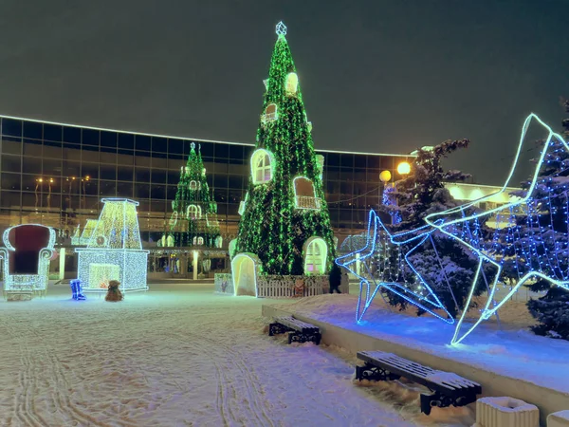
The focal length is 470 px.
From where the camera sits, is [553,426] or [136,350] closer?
[553,426]

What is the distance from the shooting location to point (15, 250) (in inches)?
739

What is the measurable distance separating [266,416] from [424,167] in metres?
8.61

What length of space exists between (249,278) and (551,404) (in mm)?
16233

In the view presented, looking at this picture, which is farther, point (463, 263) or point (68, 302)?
point (68, 302)

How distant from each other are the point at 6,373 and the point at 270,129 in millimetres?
14811

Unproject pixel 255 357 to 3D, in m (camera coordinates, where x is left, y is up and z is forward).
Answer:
(0.48, -2.40, 7.84)

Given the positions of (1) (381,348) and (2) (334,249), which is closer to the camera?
(1) (381,348)

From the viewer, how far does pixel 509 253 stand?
8.60m

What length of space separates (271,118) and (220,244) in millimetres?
18128

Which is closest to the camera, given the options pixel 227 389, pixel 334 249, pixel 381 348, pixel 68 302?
pixel 227 389

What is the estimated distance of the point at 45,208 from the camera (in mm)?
37594

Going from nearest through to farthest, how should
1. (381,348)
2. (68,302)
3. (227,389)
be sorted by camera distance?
(227,389)
(381,348)
(68,302)

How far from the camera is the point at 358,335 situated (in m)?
7.74

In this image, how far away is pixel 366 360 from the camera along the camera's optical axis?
6270 millimetres

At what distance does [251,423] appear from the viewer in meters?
4.79

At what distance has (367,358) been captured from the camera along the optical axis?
6.24 metres

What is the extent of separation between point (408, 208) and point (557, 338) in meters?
4.95

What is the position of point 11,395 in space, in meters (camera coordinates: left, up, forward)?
(3.30, -2.20, 5.70)

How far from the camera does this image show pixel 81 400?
552 cm

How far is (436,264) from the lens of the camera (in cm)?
1059

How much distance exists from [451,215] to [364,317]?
3.17m

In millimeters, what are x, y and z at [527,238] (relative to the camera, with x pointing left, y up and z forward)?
(-4038, -417, 7805)
